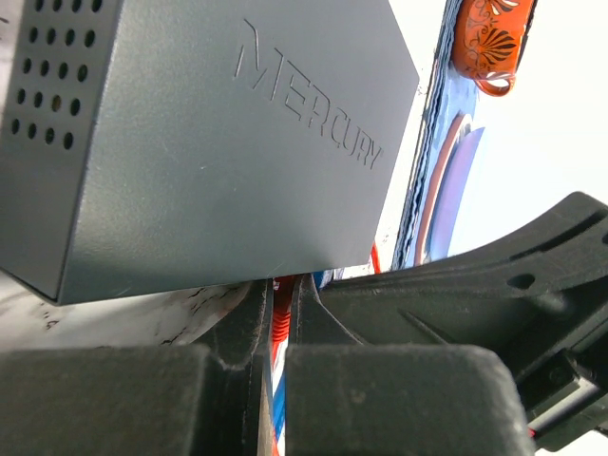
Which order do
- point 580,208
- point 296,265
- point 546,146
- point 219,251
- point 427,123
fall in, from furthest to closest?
point 546,146 > point 427,123 > point 580,208 > point 296,265 > point 219,251

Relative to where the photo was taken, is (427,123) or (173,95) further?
(427,123)

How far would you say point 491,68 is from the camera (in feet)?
1.02

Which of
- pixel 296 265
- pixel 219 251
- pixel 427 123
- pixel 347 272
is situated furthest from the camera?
pixel 427 123

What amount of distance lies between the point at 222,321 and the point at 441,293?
0.09 metres

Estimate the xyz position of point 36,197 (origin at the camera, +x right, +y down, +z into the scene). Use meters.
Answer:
(-0.042, -0.006, 0.058)

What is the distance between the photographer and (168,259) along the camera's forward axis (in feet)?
0.24

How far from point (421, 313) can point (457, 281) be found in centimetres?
2.0

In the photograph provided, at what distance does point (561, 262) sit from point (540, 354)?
3.5 cm

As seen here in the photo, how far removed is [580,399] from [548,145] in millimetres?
529

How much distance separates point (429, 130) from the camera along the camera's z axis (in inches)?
12.98

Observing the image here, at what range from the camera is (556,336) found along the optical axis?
13.4 cm

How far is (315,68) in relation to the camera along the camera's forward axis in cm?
9.7

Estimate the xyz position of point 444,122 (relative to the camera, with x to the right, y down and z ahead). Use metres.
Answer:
(0.136, -0.109, 0.365)

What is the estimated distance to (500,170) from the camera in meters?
0.59

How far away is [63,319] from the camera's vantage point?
8.2 centimetres

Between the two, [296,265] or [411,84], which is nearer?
[296,265]

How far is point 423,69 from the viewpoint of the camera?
0.28 meters

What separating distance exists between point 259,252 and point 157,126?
4.5 centimetres

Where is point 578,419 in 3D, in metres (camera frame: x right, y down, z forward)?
(0.097, 0.067, 0.132)

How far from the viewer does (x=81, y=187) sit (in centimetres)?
5.4

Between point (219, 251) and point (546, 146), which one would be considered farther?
point (546, 146)
